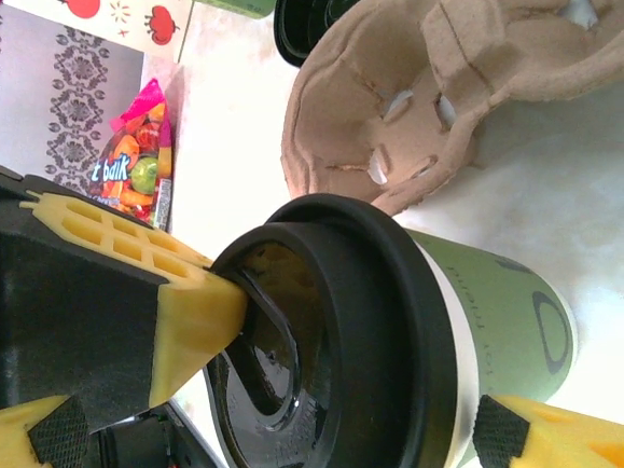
1. Suppose a light puff of air blows the lid at (365, 361) slightly toward the camera's right. Do the lid at (365, 361) and the green cup at (505, 329) end up closer together or further apart?
closer together
2. If the image is given a quarter turn clockwise, would the green cup at (505, 329) end up above or below the lid at (365, 361)?
below
